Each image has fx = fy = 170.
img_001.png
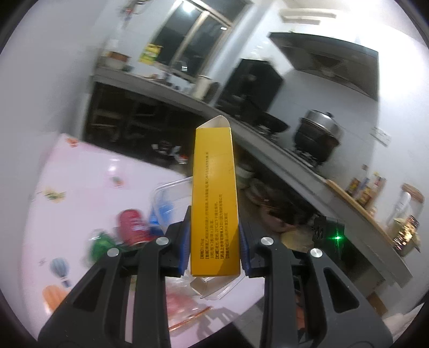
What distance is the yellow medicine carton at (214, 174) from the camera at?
Roughly 0.119m
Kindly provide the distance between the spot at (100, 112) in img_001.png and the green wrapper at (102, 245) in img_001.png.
Roughly 1.549m
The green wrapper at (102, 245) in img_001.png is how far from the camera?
Roughly 0.214m
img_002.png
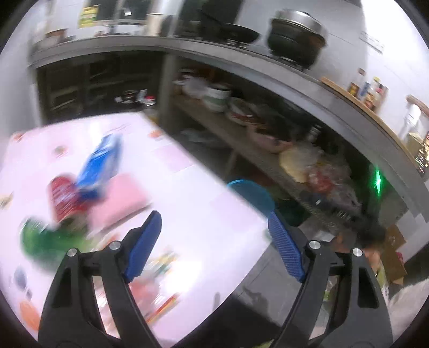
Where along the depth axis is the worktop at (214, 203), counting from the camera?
Roughly 0.331m
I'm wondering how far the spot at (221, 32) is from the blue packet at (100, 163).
Roughly 0.963m
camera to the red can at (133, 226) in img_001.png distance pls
Roughly 0.296m
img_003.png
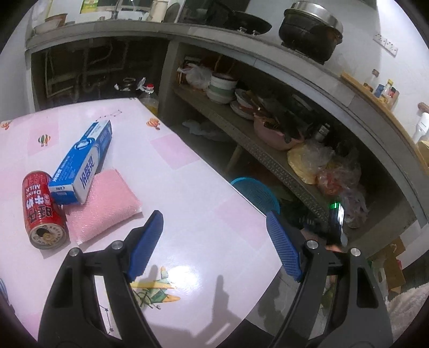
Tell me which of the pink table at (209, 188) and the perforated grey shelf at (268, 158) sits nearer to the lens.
The pink table
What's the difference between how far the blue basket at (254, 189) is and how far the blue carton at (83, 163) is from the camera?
Roughly 0.607m
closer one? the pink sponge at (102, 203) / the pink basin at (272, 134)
The pink sponge
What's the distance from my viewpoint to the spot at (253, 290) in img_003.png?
Roughly 0.181m
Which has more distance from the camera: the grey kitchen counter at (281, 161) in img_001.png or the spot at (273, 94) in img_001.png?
The spot at (273, 94) in img_001.png
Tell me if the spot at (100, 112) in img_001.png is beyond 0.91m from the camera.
Yes
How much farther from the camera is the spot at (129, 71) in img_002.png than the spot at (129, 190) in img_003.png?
0.887m
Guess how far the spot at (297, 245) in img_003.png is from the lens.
Roughly 0.075m
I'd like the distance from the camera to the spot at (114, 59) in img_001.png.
Roughly 0.793m
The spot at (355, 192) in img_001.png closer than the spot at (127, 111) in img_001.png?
Yes
